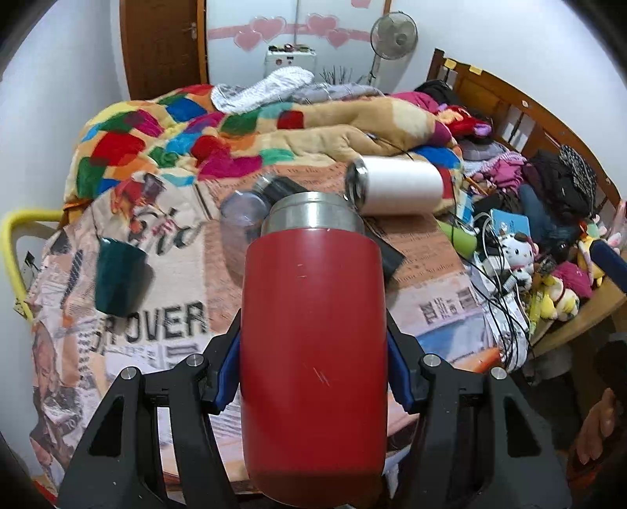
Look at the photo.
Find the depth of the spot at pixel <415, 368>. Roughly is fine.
7 centimetres
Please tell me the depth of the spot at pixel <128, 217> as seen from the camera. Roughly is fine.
39 centimetres
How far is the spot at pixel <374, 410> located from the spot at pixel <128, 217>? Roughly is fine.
54 centimetres
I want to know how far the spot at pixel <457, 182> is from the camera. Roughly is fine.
63 centimetres
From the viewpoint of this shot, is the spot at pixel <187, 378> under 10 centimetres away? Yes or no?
yes
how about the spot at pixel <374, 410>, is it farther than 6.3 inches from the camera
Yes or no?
no
